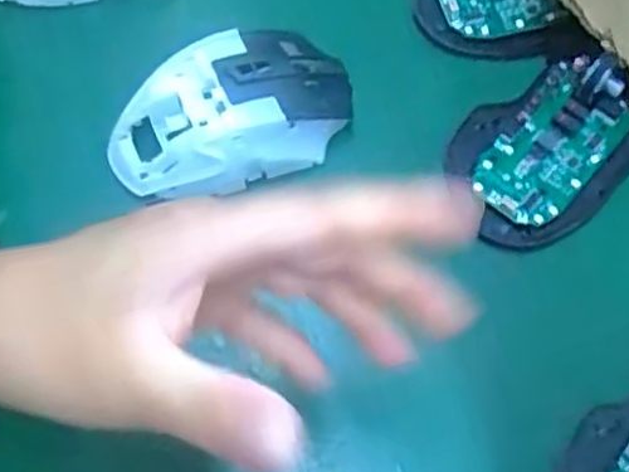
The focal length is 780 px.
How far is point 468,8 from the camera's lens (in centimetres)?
41.3

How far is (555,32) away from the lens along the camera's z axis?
410mm

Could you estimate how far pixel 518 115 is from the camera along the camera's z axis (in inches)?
15.03

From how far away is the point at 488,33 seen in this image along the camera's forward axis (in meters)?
0.411

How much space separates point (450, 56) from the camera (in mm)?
409

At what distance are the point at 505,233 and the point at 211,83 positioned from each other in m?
0.150

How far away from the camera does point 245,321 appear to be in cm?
26.9

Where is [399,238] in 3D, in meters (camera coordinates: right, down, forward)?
(0.024, 0.001, 0.222)

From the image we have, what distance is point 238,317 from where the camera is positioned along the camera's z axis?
0.877 feet

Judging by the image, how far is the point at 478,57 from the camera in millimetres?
408

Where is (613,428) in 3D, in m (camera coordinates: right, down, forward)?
(0.126, 0.082, 0.322)

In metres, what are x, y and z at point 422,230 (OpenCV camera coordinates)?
(0.031, -0.001, 0.220)

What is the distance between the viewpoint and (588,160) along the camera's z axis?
375mm

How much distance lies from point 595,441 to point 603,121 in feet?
0.511
